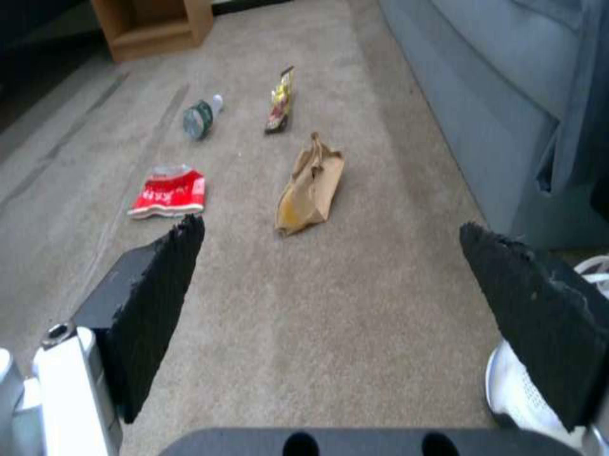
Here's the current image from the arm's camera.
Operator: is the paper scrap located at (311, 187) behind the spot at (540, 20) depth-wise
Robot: Yes.
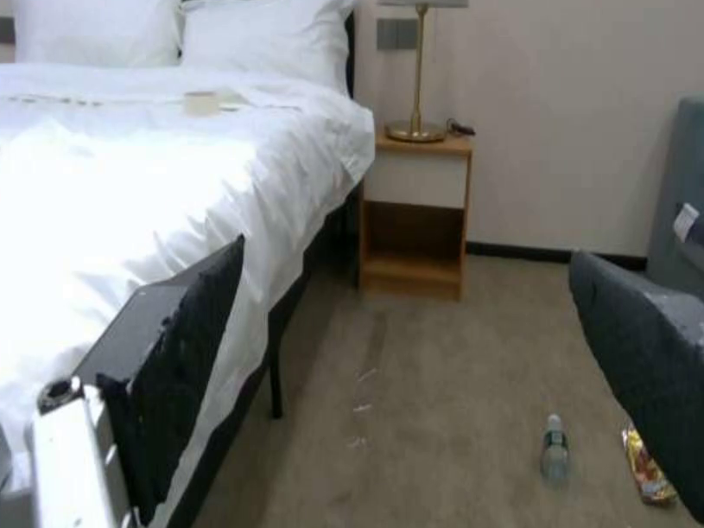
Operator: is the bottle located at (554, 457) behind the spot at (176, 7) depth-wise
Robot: No.
